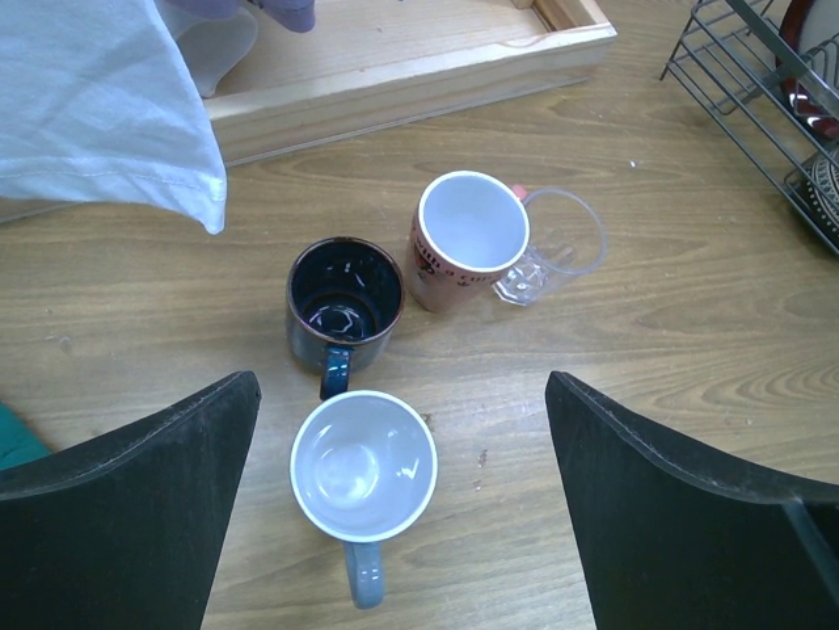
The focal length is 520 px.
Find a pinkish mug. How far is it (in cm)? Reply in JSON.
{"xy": [469, 236], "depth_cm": 35.0}
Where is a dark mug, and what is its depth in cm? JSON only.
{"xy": [345, 292], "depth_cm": 33.2}
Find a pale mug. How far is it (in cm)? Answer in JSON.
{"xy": [363, 466], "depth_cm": 31.1}
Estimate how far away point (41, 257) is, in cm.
32.0
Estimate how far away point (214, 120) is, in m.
0.327
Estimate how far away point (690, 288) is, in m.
0.437
